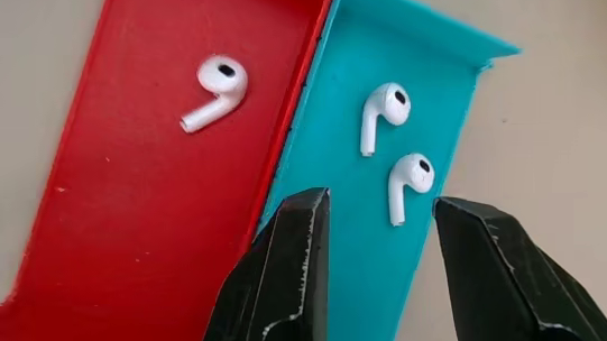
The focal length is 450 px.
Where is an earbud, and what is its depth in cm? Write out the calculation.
Pixel: (220, 74)
Edge pixels: (207, 124), (229, 57)
Size in the image = sqrt((229 - 207)^2 + (124 - 57)^2) = 71 px
Actual size: about 2.6 cm
Distance = focal length * actual size / size in the image = 450 * 2.6 / 71 = 16.5 cm
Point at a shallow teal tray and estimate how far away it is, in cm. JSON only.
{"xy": [383, 37], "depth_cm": 18.0}
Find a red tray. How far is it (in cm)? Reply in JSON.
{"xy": [148, 214], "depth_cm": 16.6}
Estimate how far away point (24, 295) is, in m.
0.158
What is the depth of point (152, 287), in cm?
16.8
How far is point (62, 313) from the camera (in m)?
0.158
